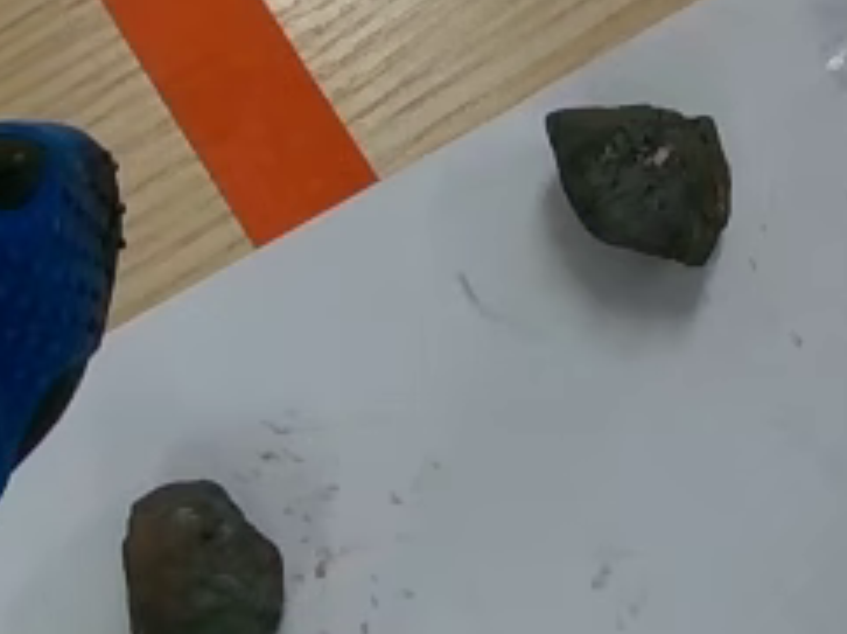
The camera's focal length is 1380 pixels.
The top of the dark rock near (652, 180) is 1.9 cm above the table.
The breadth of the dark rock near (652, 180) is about 2.4 cm.
